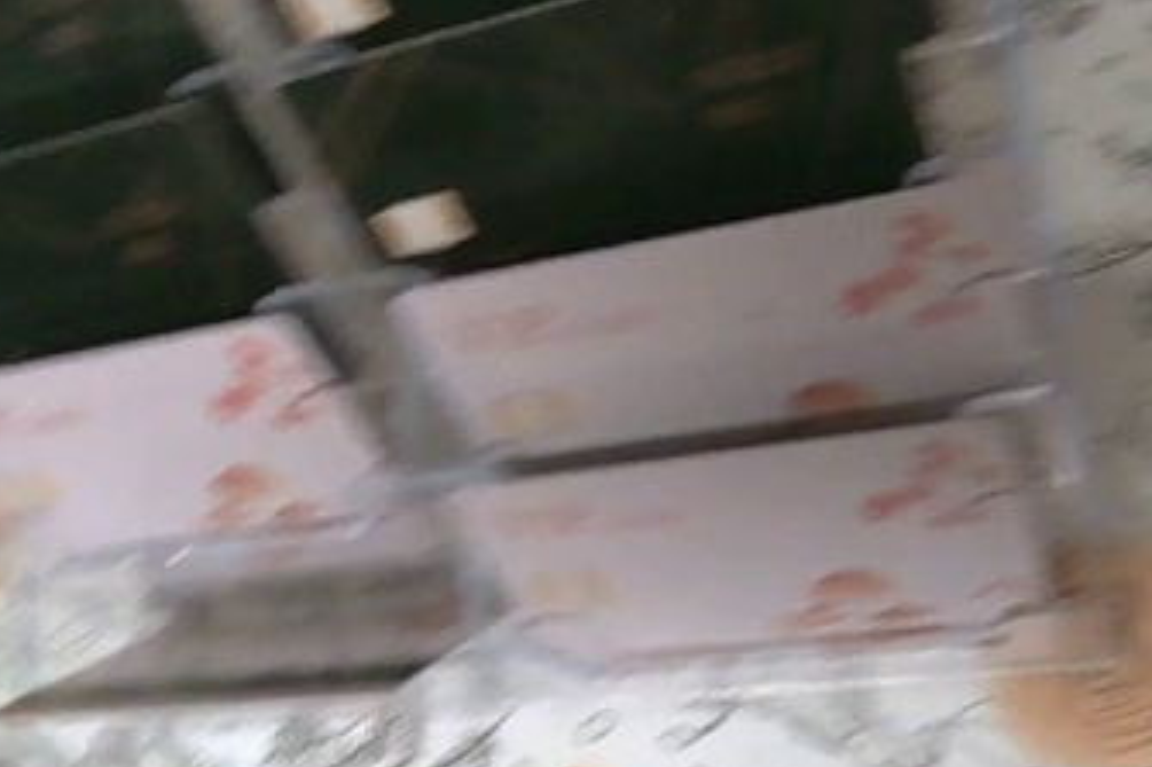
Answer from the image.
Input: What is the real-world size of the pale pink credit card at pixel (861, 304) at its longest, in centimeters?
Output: 8.7
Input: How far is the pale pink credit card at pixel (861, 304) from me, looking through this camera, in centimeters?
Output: 18.1
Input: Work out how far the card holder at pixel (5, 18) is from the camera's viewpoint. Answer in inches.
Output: 7.8
